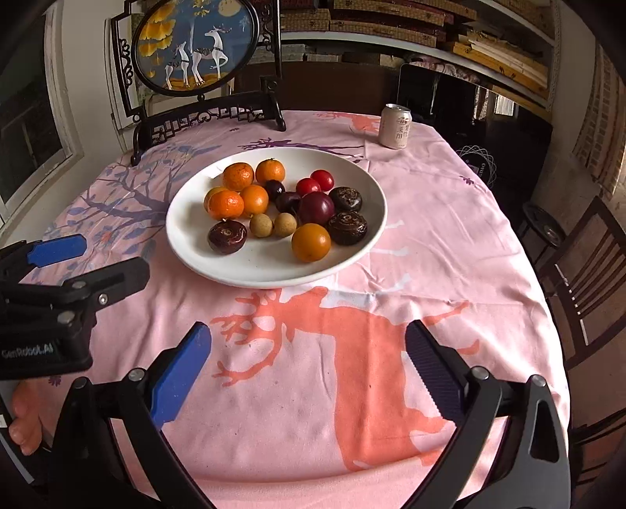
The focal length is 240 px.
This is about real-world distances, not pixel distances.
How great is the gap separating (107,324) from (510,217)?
5.442ft

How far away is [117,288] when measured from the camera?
0.087 metres

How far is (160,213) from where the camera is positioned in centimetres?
29.9

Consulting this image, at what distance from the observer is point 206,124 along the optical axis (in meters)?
0.562

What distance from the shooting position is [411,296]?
214mm

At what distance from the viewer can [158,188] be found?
13.67 inches

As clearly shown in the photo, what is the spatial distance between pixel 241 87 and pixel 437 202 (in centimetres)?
123.6

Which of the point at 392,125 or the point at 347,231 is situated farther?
the point at 392,125

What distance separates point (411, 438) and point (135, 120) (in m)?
0.767

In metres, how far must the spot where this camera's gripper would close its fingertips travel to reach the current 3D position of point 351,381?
0.076

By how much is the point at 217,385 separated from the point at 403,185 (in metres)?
0.356

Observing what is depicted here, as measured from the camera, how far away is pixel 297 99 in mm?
1031

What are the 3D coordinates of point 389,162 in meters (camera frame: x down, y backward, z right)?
(-0.160, -0.376, 0.137)

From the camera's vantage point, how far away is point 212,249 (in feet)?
0.794

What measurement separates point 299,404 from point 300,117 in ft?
2.139

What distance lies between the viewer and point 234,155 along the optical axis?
0.333 metres

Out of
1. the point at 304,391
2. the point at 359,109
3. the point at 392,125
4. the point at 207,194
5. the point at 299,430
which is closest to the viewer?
the point at 299,430

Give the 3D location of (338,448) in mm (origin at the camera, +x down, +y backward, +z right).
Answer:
(136, -129, 20)

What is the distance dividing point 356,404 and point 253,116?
2.071 ft

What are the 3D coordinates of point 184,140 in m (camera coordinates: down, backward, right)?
(-0.287, -0.492, -0.313)

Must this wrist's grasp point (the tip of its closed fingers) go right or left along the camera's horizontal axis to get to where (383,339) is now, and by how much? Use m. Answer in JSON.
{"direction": "right", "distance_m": 0.061}

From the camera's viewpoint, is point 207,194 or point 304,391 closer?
point 304,391

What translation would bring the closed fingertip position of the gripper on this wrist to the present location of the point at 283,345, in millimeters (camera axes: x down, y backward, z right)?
(36, -57, -23)

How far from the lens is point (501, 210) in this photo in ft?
3.508

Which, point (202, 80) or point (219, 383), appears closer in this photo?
point (219, 383)

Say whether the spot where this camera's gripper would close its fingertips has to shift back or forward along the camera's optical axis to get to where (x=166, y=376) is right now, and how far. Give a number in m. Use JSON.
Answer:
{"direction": "back", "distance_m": 0.064}

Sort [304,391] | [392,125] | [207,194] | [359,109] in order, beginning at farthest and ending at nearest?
[359,109] → [392,125] → [207,194] → [304,391]
